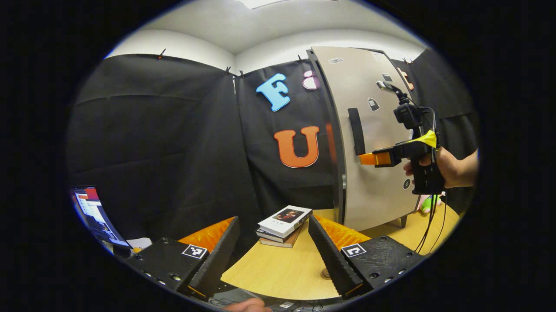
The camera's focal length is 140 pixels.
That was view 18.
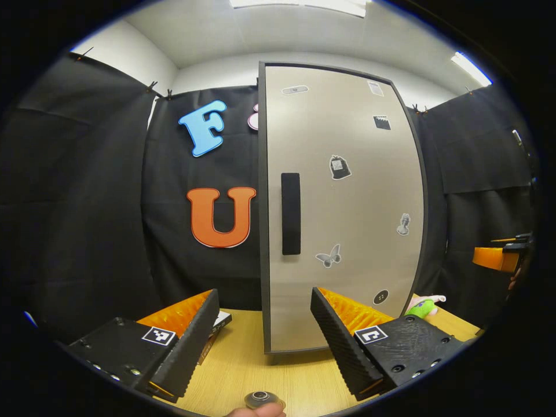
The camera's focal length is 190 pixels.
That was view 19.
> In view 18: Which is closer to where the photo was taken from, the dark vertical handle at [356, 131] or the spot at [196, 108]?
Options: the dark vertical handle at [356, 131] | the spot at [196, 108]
the dark vertical handle at [356, 131]
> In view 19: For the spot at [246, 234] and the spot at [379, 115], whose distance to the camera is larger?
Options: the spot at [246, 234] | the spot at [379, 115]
the spot at [246, 234]
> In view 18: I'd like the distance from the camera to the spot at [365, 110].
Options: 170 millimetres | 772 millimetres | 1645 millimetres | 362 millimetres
362 millimetres
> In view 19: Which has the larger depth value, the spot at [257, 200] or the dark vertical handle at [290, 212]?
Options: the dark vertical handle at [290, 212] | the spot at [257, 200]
the spot at [257, 200]
